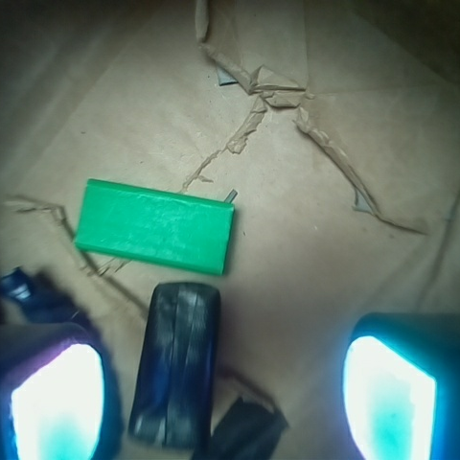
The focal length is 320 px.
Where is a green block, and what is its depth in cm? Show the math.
Position in the image: (177, 230)
Edge pixels: (80, 213), (228, 240)
Apparent size = √((228 - 80)² + (240 - 213)²) = 150 px
Physical size ≈ 6.0 cm
Depth = focal length × physical size / apparent size = 320 × 6.0 / 150 = 12.8 cm
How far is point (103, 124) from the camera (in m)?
0.14
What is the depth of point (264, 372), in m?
0.13
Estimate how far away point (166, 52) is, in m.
0.14
